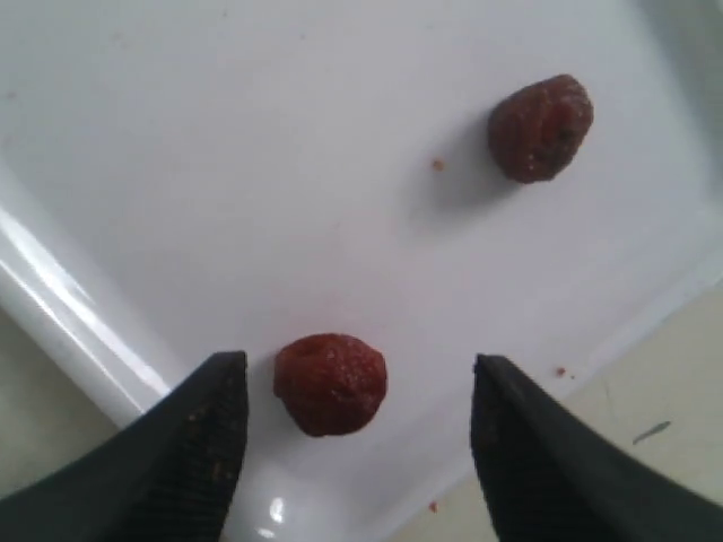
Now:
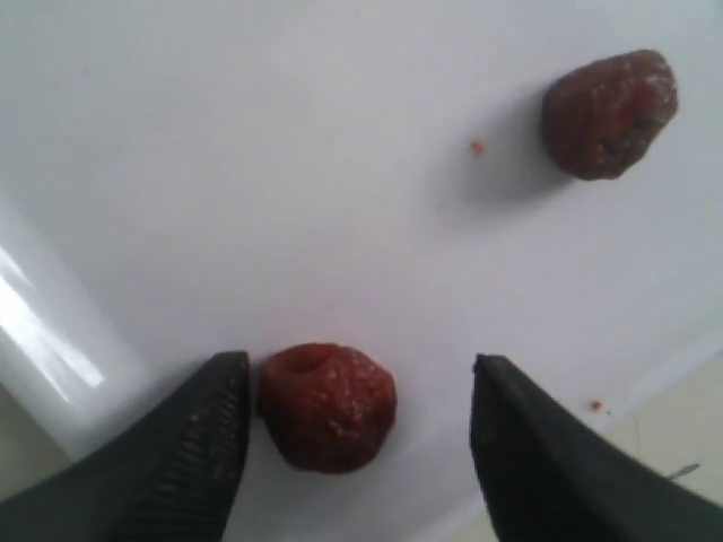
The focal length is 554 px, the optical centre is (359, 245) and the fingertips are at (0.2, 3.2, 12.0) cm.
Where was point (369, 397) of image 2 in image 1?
[362, 371]
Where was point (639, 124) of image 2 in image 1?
[562, 135]
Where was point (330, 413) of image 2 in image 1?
[330, 384]
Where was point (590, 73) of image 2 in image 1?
[519, 98]
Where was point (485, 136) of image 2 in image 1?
[443, 154]
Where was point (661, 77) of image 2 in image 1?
[573, 96]
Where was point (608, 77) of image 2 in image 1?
[531, 100]
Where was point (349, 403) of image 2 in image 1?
[345, 376]
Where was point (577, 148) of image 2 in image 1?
[515, 158]
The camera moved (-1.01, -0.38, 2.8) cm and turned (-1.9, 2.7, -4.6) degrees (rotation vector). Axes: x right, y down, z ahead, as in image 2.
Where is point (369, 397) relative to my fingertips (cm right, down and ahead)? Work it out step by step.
In image 1: (362, 371)
Lens distortion: small
Without the rotation = (362, 371) rotated by (1.9, -2.7, 4.6) degrees = (327, 351)
Disparity in y = 351 − 397 = -46 px
Pixels from centre = 351 − 245 = 106 px
Depth = (focal length × move down − pixels from centre × move ahead) / disparity = (554 × (-0.38) − 106 × 2.8) / (-46) = (-210.52 − 296.8) / (-46) = -507.32 / (-46) = 11.0 cm
Right of the camera = (x − centre x) × depth / focal length = (369 − 359) × 11.0 / 554 = 0.2 cm
Down from the camera = (y − centre y) × depth / focal length = (397 − 245) × 11.0 / 554 = 3.0 cm
From the fingertips = (right, down, depth) − fingertips = (0.2, 3.0, 11.0) − (0.2, 3.2, 12.0) = (0.0, -0.2, -1.0) cm
Between the fingers? yes
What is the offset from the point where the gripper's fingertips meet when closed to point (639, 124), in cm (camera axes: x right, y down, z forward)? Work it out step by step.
In image 1: (562, 135)
Lens distortion: small
Without the rotation = (562, 135) rotated by (1.9, -2.7, 4.6) degrees = (543, 133)
Disparity in x = 543 − 639 = -96 px
Pixels from centre = 543 − 359 = 184 px
Depth = (focal length × move right − pixels from centre × move ahead) / disparity = (554 × (-1.01) − 184 × 2.8) / (-96) = (-559.54 − 515.2) / (-96) = -1074.74 / (-96) = 11.2 cm
Right of the camera = (x − centre x) × depth / focal length = (639 − 359) × 11.2 / 554 = 5.7 cm
Down from the camera = (y − centre y) × depth / focal length = (124 − 245) × 11.2 / 554 = -2.4 cm
From the fingertips = (right, down, depth) − fingertips = (5.7, -2.4, 11.2) − (0.2, 3.2, 12.0) = (5.5, -5.6, -0.8) cm
Between the fingers? no
